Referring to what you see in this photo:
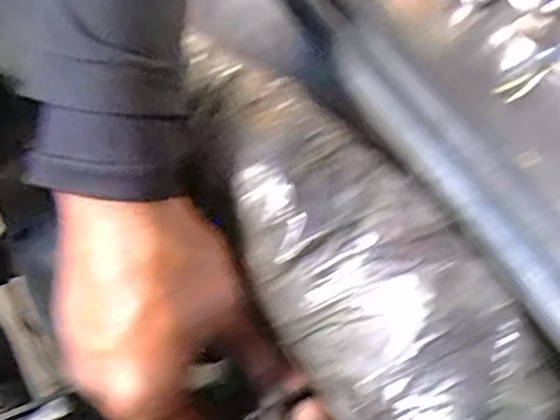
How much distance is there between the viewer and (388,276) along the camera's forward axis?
25.3cm

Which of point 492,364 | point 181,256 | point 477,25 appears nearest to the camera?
point 492,364

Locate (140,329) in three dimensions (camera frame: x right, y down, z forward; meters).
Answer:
(-0.055, 0.047, 0.254)

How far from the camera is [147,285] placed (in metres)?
0.254

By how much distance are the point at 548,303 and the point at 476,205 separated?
49 millimetres

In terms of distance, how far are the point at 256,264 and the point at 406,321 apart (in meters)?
0.069

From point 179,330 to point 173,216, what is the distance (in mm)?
46

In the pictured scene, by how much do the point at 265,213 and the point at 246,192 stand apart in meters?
0.013

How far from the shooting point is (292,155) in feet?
0.912

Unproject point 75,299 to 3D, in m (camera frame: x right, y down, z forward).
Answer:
(-0.085, 0.037, 0.268)

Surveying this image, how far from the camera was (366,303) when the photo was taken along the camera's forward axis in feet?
0.831

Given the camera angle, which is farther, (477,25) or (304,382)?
(477,25)

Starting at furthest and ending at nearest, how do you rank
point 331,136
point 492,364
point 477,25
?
point 477,25, point 331,136, point 492,364

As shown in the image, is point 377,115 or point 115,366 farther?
point 377,115

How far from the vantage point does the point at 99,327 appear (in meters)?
0.259

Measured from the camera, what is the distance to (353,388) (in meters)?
0.255

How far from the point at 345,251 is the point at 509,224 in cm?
6.7

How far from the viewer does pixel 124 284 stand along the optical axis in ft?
0.833

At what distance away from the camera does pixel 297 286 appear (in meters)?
0.268

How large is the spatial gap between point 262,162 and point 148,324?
0.082 metres

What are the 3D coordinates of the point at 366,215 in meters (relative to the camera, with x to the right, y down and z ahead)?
(0.035, 0.002, 0.264)

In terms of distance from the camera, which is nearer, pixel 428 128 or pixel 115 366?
pixel 115 366

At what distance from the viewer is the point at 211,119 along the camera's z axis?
11.48 inches
